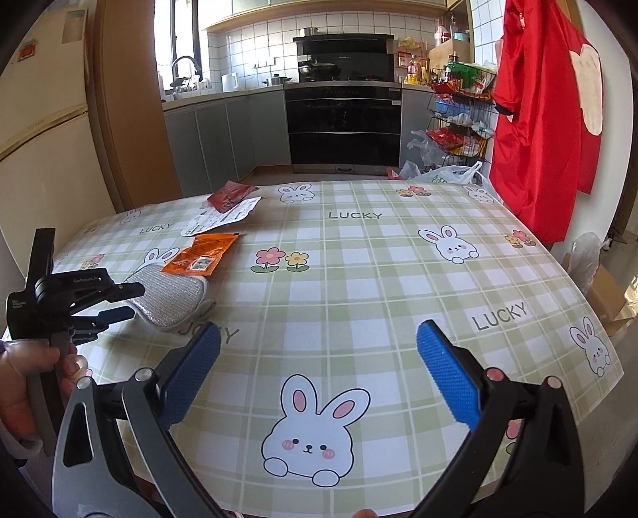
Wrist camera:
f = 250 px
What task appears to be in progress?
A person appears to be using hand-held grippers to handle or tidy the items on the table, although the exact task is not clear.

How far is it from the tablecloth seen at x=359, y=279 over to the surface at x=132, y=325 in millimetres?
298mm.

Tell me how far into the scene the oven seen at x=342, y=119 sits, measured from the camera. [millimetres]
1712mm.

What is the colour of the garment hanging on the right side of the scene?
The hanging garment is mainly red.

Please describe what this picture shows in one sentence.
The picture shows a table with a checked, rabbit-patterned covering in a kitchen, with a grey fabric item and some packets on it, black gripper jaws in the foreground, and a hand holding a black device on the left.

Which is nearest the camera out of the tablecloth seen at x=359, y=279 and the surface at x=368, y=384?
The surface at x=368, y=384.

